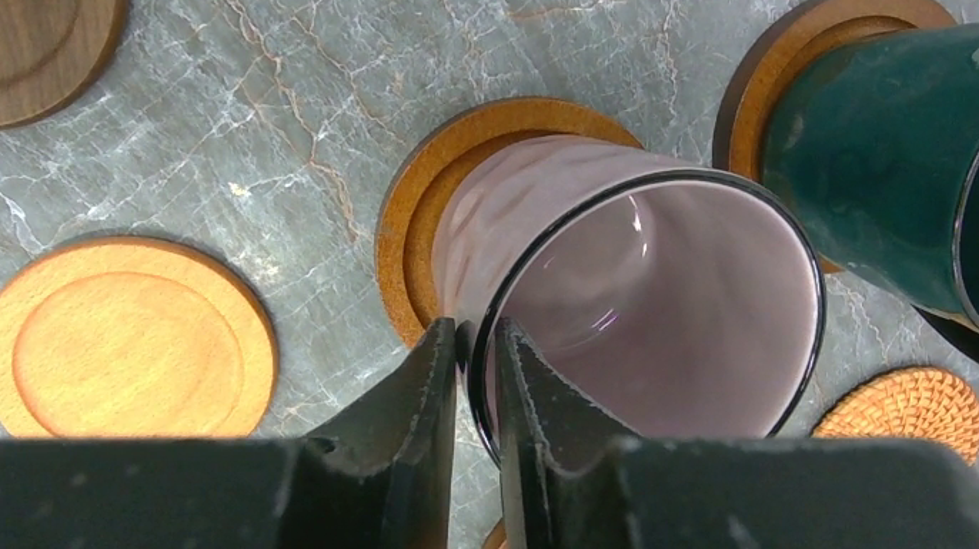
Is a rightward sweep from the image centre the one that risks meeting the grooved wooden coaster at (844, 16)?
yes
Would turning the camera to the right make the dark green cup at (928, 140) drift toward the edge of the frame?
no
